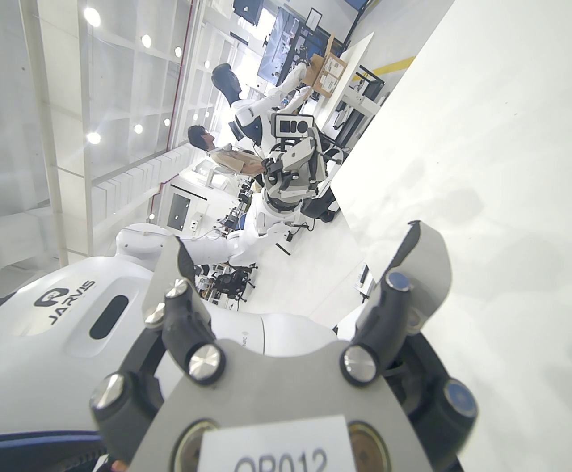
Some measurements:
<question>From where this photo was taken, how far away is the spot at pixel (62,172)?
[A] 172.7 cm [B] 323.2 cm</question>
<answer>B</answer>
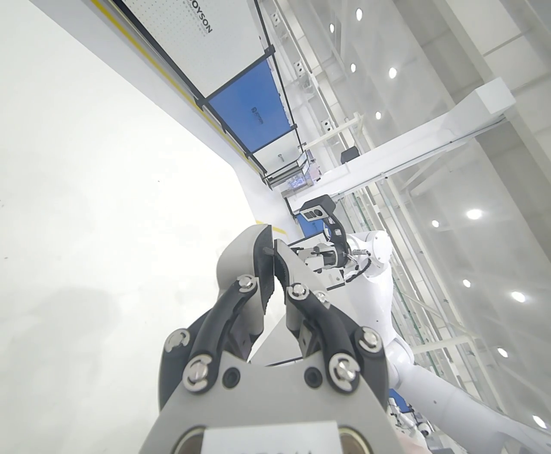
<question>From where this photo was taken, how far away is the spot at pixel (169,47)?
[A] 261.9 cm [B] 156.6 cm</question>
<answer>B</answer>
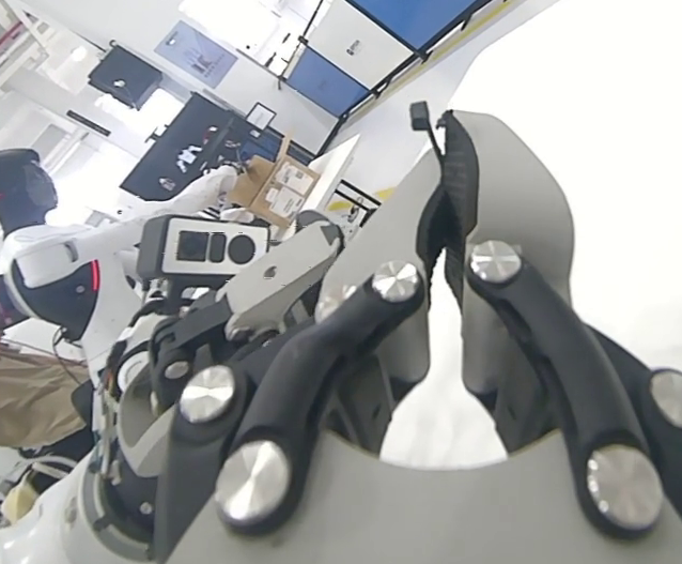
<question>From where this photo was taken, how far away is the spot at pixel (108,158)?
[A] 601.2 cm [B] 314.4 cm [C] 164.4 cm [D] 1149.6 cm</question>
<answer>A</answer>
